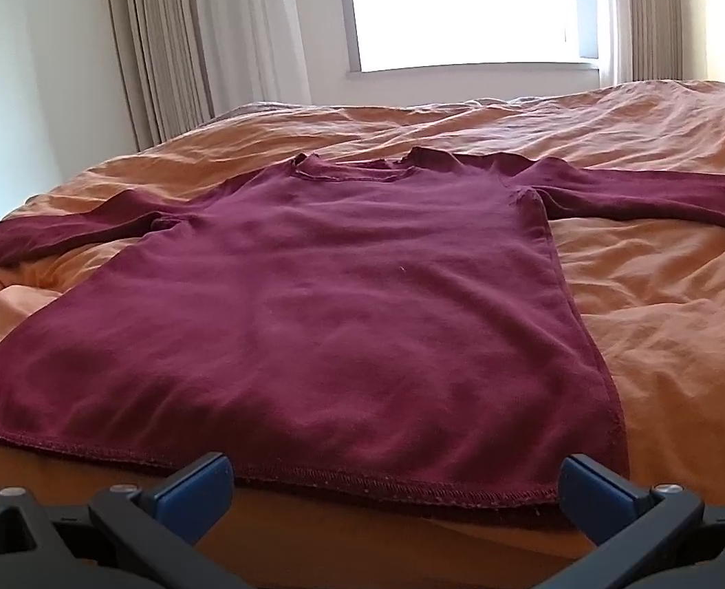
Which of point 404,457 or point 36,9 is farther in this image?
point 36,9

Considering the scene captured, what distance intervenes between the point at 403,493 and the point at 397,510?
1.0 centimetres

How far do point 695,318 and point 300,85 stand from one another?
280.6cm

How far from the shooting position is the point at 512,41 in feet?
9.07

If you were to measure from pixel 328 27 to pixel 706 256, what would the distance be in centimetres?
281.6

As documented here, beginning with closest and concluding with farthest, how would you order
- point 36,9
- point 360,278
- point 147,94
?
point 360,278 < point 36,9 < point 147,94

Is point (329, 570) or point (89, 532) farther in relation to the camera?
point (329, 570)

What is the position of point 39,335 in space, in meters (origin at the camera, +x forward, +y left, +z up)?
(0.321, 0.239, -0.025)

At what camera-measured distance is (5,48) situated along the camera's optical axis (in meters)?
1.72

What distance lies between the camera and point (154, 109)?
2841 mm

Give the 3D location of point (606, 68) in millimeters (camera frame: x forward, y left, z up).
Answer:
(2521, -1386, 1349)

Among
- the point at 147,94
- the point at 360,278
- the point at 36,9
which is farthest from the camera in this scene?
the point at 147,94

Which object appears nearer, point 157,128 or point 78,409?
point 78,409

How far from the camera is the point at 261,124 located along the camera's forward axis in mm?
842

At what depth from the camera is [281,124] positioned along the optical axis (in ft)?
2.75

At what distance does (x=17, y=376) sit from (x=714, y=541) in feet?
1.20

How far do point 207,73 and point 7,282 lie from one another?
8.541 feet

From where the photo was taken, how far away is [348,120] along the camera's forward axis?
886mm

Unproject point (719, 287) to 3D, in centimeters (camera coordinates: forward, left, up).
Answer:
(31.6, -26.7, 1.1)

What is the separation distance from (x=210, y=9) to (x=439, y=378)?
303.4cm

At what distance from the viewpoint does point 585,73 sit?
2.63 m

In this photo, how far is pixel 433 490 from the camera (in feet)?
0.63

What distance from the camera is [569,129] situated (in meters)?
0.73
